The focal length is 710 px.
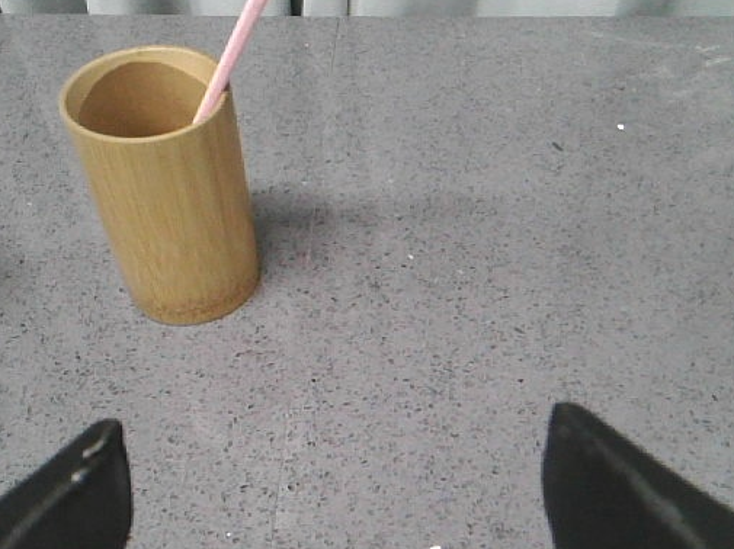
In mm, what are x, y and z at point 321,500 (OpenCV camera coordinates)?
(-21, 104, 330)

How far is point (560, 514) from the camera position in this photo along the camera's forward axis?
10.9 cm

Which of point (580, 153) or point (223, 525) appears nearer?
point (223, 525)

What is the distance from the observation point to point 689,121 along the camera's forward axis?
53.7 centimetres

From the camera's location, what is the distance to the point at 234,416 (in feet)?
1.177

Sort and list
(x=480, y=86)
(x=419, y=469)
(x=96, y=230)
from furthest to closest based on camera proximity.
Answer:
(x=480, y=86)
(x=96, y=230)
(x=419, y=469)

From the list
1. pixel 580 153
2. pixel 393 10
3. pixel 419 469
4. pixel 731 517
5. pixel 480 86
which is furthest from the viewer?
pixel 393 10

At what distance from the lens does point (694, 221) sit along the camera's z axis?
463 mm

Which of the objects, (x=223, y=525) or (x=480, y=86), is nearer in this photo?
(x=223, y=525)

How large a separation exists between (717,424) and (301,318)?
0.217m

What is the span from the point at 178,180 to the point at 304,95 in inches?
10.17

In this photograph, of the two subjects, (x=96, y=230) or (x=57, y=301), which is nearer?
(x=57, y=301)

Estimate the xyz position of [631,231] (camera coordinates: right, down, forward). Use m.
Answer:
(0.164, -0.027, 0.456)

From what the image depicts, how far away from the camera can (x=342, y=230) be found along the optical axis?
0.454 meters

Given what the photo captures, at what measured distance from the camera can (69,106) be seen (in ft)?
1.075

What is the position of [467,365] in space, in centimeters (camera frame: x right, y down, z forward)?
(5.3, 4.8, 38.4)

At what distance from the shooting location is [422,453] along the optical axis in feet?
1.137

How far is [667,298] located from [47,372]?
34.5 cm

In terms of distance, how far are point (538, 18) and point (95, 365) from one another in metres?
0.482

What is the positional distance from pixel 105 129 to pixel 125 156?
0.060m

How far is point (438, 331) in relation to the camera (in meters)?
0.399

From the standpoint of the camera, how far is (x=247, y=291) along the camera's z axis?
1.333 feet

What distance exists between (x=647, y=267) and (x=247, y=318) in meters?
0.237
